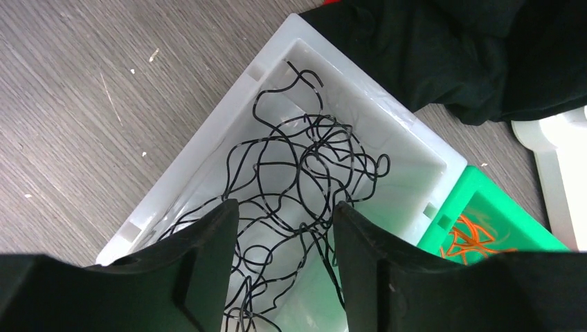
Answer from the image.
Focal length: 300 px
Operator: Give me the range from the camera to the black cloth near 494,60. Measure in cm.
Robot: 20.9
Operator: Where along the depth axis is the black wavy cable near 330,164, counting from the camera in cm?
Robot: 22.1
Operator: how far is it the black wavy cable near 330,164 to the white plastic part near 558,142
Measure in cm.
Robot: 17.7
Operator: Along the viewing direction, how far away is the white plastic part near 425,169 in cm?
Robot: 16.4
